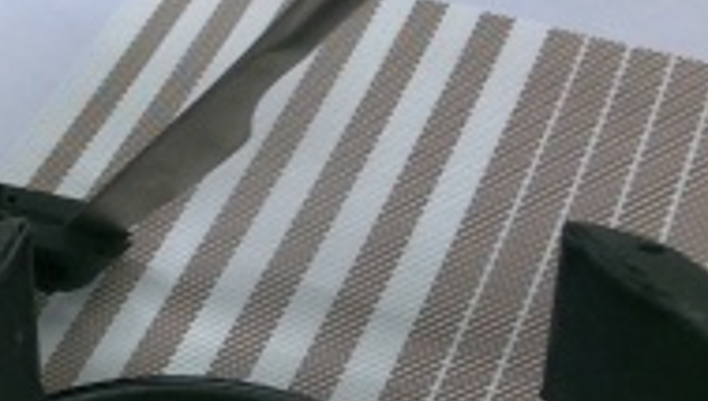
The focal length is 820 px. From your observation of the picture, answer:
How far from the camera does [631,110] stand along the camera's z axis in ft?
0.835

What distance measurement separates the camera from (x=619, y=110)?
25.5cm

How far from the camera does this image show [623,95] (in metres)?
0.258

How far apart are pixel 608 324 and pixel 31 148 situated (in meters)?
0.226

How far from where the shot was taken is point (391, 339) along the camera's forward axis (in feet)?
0.724

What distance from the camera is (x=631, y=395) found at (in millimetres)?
91

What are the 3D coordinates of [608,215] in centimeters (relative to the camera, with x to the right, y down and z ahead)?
(6.8, 0.4, 23.6)

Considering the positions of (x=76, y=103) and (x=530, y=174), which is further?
(x=76, y=103)

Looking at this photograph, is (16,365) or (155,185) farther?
(155,185)

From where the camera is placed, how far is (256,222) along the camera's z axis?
9.61 inches

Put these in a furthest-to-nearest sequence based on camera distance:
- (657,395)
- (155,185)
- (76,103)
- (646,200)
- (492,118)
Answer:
(76,103), (492,118), (646,200), (155,185), (657,395)

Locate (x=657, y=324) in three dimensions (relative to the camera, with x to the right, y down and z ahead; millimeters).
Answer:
(30, 12, 86)

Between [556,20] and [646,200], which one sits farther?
[556,20]

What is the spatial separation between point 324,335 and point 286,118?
7.7 centimetres

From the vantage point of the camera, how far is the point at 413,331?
0.221m

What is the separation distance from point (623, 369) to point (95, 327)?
17.3 centimetres

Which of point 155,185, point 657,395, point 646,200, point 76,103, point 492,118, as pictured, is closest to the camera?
point 657,395

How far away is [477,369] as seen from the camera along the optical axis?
21.5 centimetres

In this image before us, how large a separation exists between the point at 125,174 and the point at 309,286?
0.199 feet

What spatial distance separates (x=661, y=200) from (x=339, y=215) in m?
0.087

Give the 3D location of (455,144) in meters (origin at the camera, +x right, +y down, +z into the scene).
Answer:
(0.029, -0.017, 0.253)

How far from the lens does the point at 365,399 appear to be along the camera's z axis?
0.212 m

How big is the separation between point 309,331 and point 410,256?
3.6 centimetres
